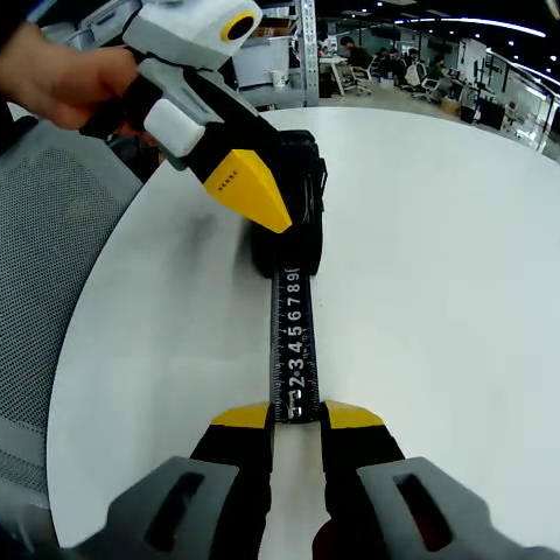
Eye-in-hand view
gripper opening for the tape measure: 2.3 cm
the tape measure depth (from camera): 11.4 cm
